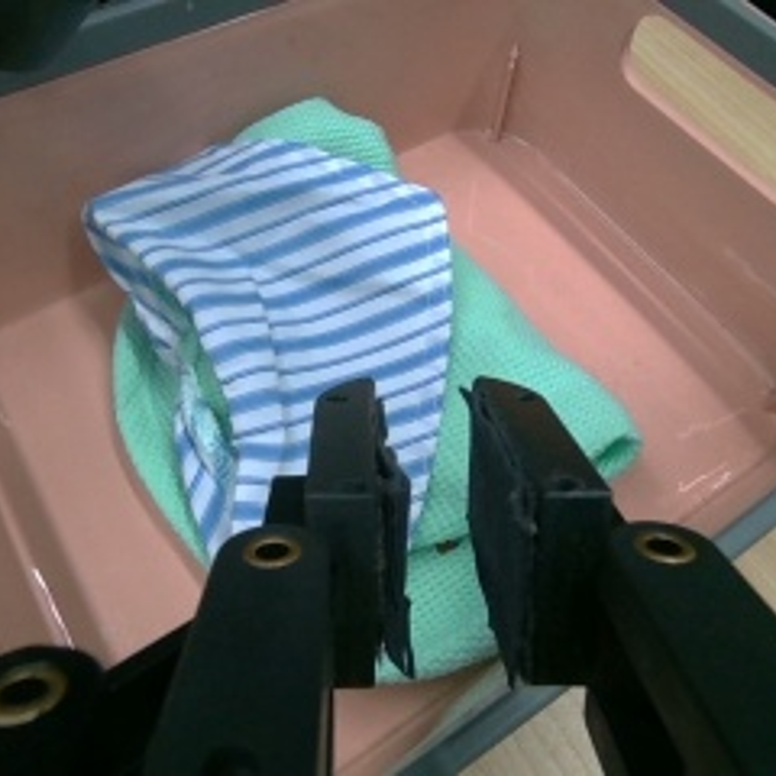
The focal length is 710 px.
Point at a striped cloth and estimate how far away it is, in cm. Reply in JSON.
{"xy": [273, 250], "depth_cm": 21.8}
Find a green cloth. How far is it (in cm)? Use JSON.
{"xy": [499, 347], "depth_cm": 21.1}
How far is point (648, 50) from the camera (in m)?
0.31
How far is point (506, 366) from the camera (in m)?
0.21
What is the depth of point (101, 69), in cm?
19.5
